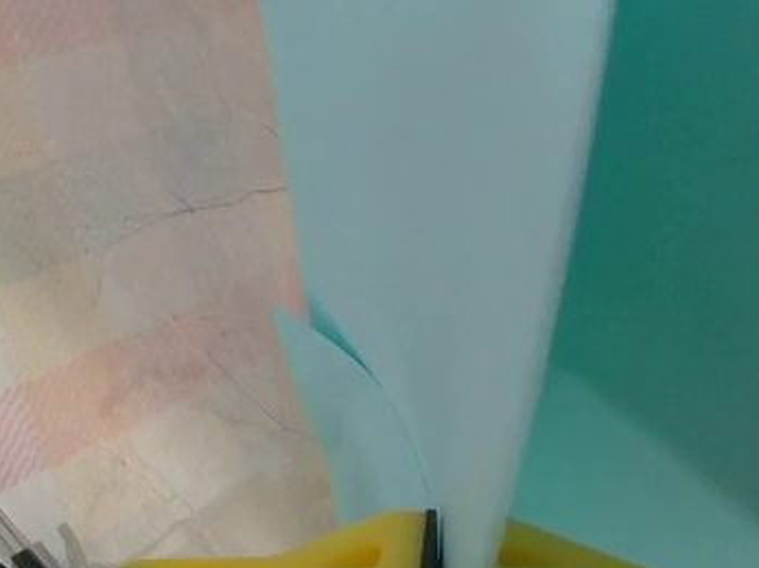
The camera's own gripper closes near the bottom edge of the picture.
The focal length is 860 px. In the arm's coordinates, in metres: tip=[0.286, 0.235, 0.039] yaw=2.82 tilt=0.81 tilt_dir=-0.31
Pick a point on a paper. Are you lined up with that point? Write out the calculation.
Paper: at (436, 31)
Going straight down, the gripper lands at: (605, 427)
Error right in the picture ≈ -0.033 m
Error up in the picture ≈ 0.046 m
Picture right, in the arm's axes = (cos(yaw), sin(yaw)) = (cos(2.82), sin(2.82)) = (-0.949, 0.316)
Picture up, in the arm's axes = (-sin(yaw), cos(yaw)) = (-0.316, -0.949)
Move = error right · picture right + error up · picture up = -0.033 · (-0.949, 0.316) + 0.046 · (-0.316, -0.949) = (0.017, -0.054) m
Target = tip + move = (0.286, 0.235) + (0.017, -0.054) = (0.303, 0.181) m
Distance to move = √(0.017² + (-0.054)²) = 0.057 m
Lined up (within 0.02 m)? 0.057 ≥ 0.02, so no
